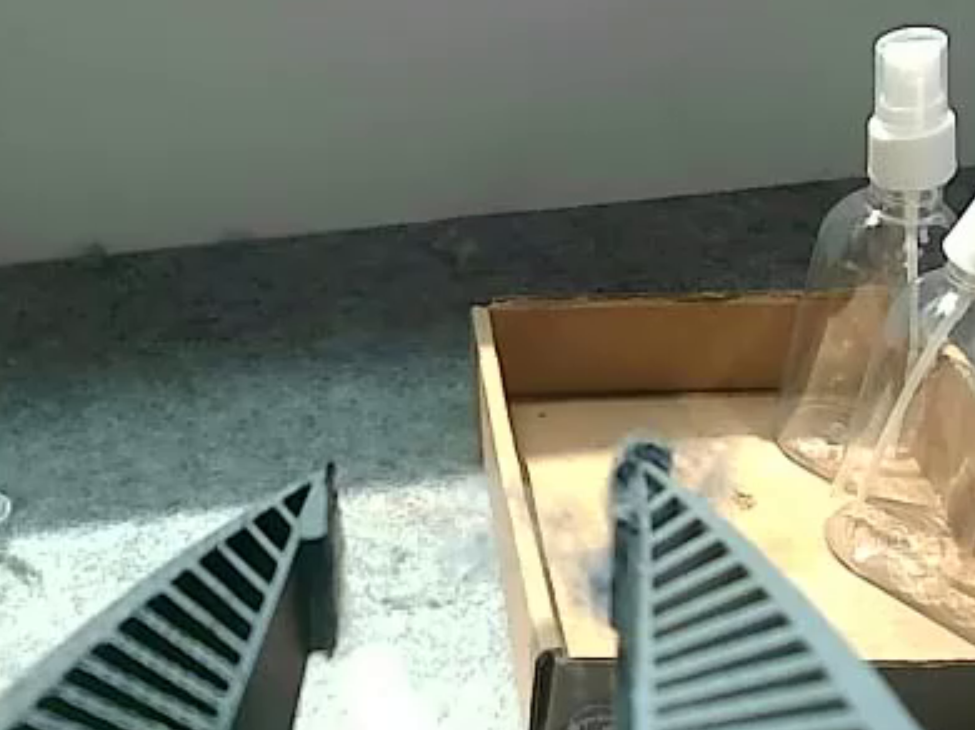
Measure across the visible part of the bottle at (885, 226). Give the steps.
Real size ≈ 14.3 cm
Opposite edges: (811, 469), (944, 34)
Size in pixels = √((944 − 811)² + (469 − 34)²) = 455 px
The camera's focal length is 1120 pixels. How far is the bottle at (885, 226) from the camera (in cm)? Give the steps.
Depth = focal length × real size / size in pixels = 1120 × 14.3 / 455 = 35.2 cm
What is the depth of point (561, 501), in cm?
36.6
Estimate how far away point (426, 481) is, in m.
0.379
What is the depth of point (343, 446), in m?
0.394
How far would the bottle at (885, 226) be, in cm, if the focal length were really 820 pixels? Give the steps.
Depth = focal length × real size / size in pixels = 820 × 14.3 / 455 = 25.8 cm
